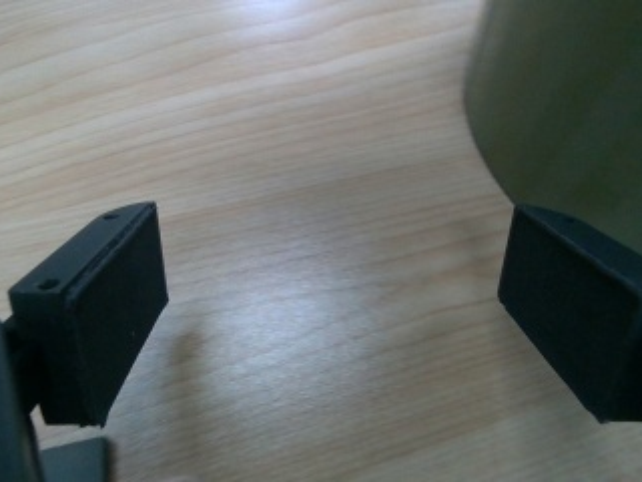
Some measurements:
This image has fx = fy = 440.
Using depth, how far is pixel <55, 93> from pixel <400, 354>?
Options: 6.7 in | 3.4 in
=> 6.7 in
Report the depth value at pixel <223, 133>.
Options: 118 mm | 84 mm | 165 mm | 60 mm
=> 165 mm
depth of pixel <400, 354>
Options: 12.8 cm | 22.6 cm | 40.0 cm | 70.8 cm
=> 12.8 cm
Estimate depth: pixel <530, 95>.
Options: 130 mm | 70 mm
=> 130 mm
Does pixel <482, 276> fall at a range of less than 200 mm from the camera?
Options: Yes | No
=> Yes
